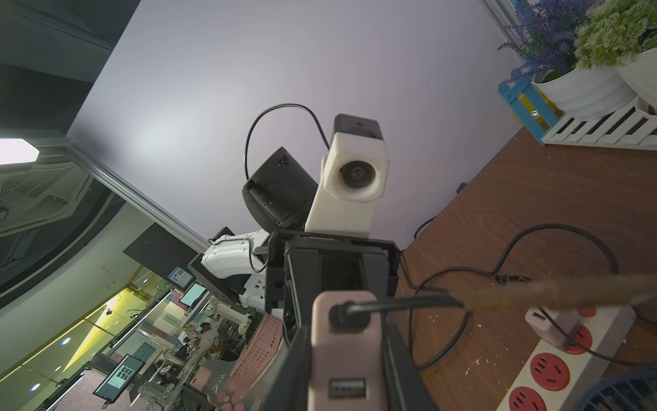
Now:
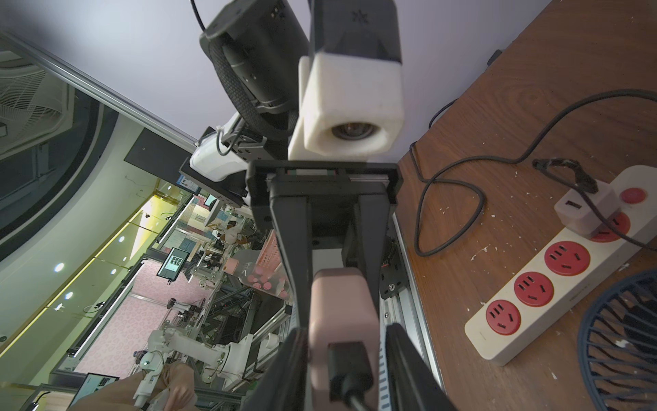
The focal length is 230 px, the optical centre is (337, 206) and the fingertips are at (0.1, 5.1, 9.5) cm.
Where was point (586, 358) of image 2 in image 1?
out of view
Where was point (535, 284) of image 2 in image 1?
[528, 401]
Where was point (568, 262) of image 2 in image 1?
[551, 376]
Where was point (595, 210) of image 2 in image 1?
[555, 324]
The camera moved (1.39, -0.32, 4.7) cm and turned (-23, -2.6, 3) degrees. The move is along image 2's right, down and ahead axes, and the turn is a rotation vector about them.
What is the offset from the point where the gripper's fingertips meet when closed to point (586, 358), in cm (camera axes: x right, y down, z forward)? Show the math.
Same point in image 1: out of view, so can't triangulate
Depth by eye ≈ 15.5 cm
Right of the camera ≈ 16.8 cm
Down from the camera ≈ 9.6 cm
Offset = (right, down, depth) - fingertips = (16.8, 9.6, 15.5) - (0.1, 5.1, 9.5) = (16.7, 4.5, 6.0) cm
Would the fingertips close on that exact spot? no
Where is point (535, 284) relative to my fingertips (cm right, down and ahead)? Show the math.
Same point in image 1: (528, 401)
Lens distortion: small, but non-square pixels can throw off triangulation
Depth by eye ≈ 24.8 cm
Right of the camera ≈ 21.2 cm
Down from the camera ≈ 7.8 cm
Offset = (right, down, depth) - fingertips = (21.2, 7.8, 24.8) - (0.1, 5.1, 9.5) = (21.1, 2.7, 15.3) cm
Would the fingertips close on that exact spot? no
